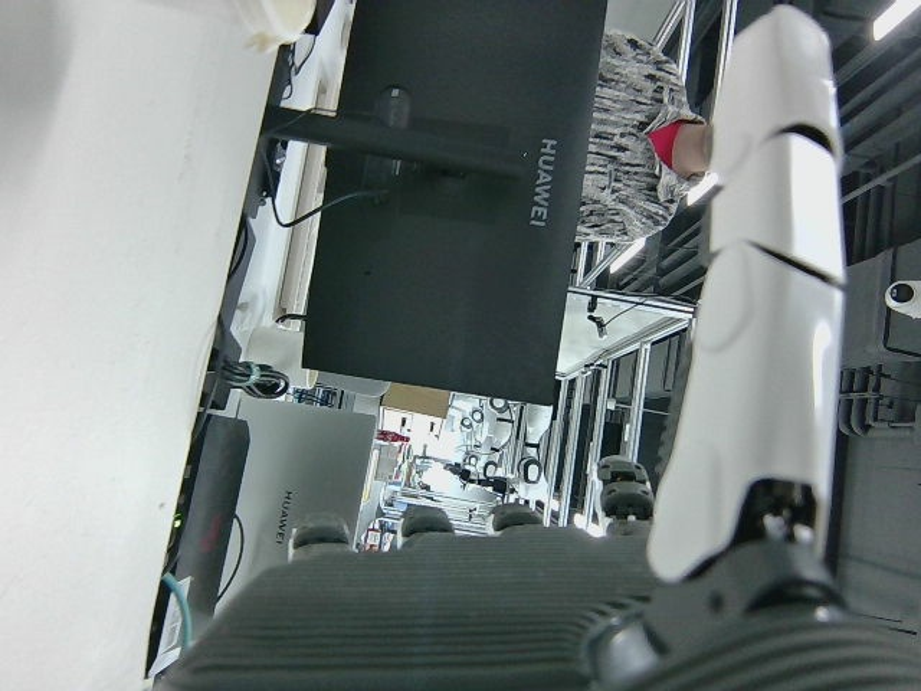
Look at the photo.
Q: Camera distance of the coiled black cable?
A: 0.727 meters
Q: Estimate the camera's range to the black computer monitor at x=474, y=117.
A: 0.814 meters
